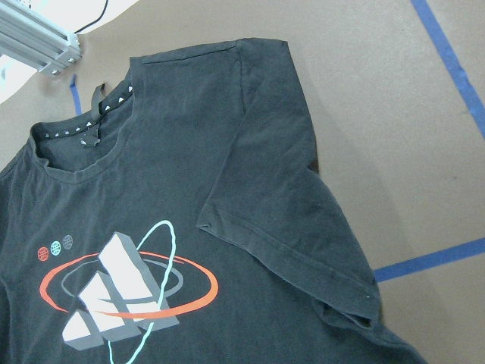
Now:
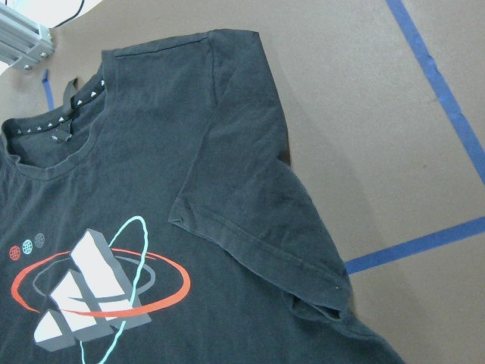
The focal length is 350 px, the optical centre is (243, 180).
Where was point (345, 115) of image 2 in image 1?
[375, 125]
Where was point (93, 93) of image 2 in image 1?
[121, 99]
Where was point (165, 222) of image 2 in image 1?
[193, 227]
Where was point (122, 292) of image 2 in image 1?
[150, 294]
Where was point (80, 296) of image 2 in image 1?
[108, 298]
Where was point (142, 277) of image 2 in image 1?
[169, 280]
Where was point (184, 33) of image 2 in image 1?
[211, 41]
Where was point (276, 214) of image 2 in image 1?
[307, 222]
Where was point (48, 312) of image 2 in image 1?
[77, 313]
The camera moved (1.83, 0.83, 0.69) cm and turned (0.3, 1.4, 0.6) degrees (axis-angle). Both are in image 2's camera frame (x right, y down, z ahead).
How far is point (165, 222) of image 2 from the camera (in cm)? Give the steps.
In image 1: (193, 227)
Lens distortion: small
Corrected for the turn = (193, 227) rotated by (-0.3, -1.4, -0.6) degrees = (185, 230)
Disparity in x = 185 - 165 = 20 px
Pixels from centre = 185 - 243 = -58 px
Depth = (focal length * move right - pixels from centre * move ahead) / disparity = (350 * 1.83 - (-58) * 0.69) / 20 = (640.5 - (-40.02)) / 20 = 680.52 / 20 = 34.0 cm
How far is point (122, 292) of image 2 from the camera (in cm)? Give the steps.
In image 1: (150, 294)
Lens distortion: small
Corrected for the turn = (150, 294) rotated by (-0.3, -1.4, -0.6) degrees = (142, 298)
Disparity in x = 142 - 122 = 20 px
Pixels from centre = 142 - 243 = -101 px
Depth = (focal length * move right - pixels from centre * move ahead) / disparity = (350 * 1.83 - (-101) * 0.69) / 20 = (640.5 - (-69.69)) / 20 = 710.19 / 20 = 35.5 cm
